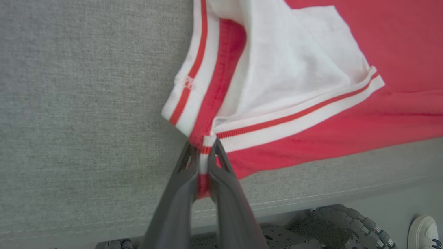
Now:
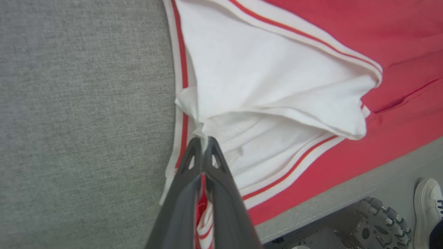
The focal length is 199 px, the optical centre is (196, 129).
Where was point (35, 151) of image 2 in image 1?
[42, 48]
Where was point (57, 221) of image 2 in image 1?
[47, 122]
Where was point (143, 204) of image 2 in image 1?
[134, 128]
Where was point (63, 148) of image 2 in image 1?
[69, 51]
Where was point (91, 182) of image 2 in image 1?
[88, 91]
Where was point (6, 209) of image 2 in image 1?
[1, 96]
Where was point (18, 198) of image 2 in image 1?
[15, 88]
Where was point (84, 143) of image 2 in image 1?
[90, 52]
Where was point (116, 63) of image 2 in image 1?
out of view
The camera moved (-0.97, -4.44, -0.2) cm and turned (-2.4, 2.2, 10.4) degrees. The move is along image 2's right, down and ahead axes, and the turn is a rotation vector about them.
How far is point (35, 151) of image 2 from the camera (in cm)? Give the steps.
Match in image 1: (42, 48)
Lens distortion: too large to triangulate
Depth ≈ 10.2 cm
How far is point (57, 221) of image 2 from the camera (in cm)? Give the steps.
Match in image 1: (47, 122)
Lens distortion: too large to triangulate
Depth ≈ 10.7 cm
